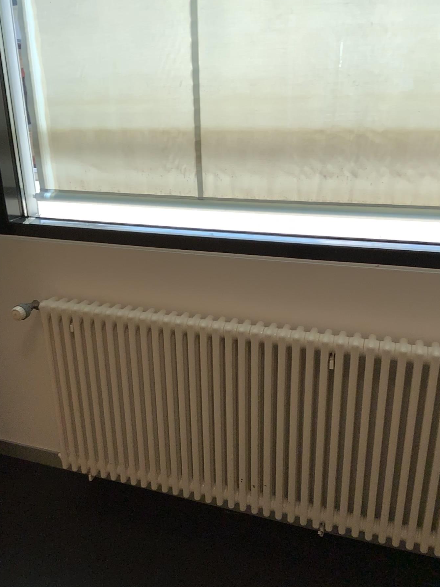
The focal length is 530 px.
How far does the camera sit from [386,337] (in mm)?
1672

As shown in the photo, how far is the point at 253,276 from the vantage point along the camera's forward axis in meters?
1.77

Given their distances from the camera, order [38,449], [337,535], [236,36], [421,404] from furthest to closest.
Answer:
[38,449] > [337,535] > [236,36] > [421,404]

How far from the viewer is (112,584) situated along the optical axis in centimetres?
179

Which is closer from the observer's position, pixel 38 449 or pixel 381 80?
pixel 381 80

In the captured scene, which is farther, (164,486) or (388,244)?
(164,486)

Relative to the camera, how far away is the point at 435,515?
1.74 metres

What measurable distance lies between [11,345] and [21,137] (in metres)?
0.89

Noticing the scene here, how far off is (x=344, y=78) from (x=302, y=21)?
227 mm

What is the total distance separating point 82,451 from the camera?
87.7 inches

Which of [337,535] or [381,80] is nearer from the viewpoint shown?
[381,80]

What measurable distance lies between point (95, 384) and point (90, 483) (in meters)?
0.50

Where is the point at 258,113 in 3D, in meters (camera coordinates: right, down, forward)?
(0.13, -0.62, 1.80)

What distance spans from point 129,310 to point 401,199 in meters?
1.00

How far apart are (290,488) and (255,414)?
0.31 m

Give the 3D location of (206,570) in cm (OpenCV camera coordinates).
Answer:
(-5, 97, 185)

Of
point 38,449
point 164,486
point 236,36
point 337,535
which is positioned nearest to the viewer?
point 236,36

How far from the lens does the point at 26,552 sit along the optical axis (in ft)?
6.30

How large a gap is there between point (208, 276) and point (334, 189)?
0.52 metres

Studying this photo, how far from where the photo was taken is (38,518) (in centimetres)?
208

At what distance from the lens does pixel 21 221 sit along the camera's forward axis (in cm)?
207

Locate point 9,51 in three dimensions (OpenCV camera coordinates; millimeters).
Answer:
(-761, -872, 1905)

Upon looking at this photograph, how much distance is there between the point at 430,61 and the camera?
60.8 inches
